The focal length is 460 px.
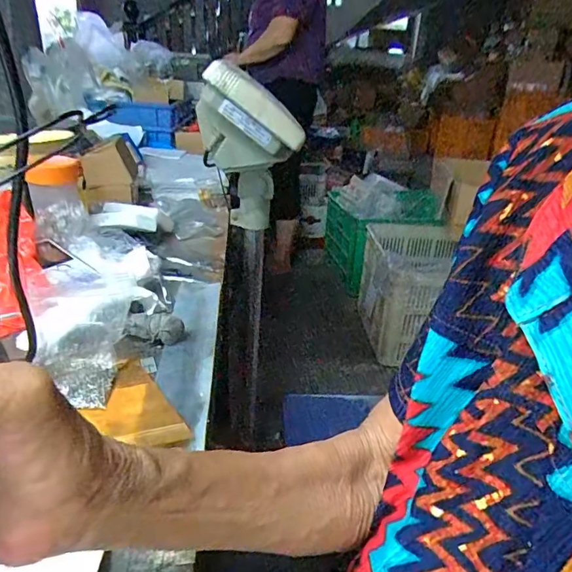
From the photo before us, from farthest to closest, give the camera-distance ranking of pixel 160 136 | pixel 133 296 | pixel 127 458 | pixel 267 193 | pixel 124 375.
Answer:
pixel 160 136 > pixel 267 193 > pixel 133 296 > pixel 124 375 > pixel 127 458

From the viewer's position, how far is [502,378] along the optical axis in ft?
0.643

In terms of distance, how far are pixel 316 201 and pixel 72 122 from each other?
146.5 centimetres

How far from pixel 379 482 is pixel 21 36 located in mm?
2066

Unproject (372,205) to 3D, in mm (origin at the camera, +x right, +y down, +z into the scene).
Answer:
(431, -402, 2293)

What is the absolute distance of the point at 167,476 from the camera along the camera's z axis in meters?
0.199

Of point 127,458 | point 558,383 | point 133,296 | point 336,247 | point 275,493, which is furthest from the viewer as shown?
point 336,247

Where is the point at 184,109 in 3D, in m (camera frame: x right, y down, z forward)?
(-0.365, -0.637, 1.667)

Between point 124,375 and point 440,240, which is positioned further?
point 440,240

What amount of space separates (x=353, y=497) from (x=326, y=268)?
199.9cm

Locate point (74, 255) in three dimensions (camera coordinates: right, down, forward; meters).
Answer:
(-0.284, -0.041, 0.618)

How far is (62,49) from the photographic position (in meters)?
1.854

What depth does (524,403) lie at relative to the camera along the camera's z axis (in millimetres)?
190

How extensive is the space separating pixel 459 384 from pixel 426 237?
5.399 ft

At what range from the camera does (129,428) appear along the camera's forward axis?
1.230 feet

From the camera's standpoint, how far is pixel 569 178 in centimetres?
19.3

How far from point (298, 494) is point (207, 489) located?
0.194 feet

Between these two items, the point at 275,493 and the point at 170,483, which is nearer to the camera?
the point at 170,483

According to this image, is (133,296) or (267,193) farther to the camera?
(267,193)

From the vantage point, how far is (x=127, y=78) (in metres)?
1.902

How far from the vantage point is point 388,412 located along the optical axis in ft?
0.942

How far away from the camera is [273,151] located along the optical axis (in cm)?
65.7

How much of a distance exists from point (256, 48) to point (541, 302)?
180.3cm
